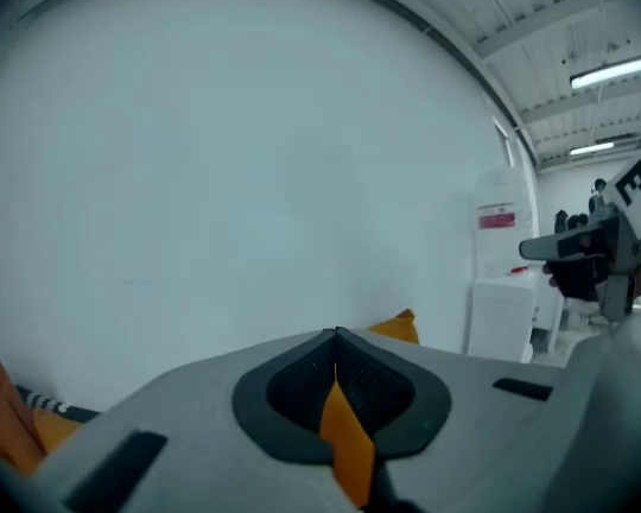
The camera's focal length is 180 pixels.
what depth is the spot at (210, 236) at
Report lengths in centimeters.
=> Close to 34.8 cm.
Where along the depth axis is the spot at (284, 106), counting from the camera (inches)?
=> 15.0 in, roughly.
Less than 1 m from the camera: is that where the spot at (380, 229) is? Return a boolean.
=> True
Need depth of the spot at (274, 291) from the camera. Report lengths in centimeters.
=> Roughly 40.4 cm.
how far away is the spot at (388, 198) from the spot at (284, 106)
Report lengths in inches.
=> My estimate is 15.9 in.
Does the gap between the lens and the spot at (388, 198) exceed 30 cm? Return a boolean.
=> True
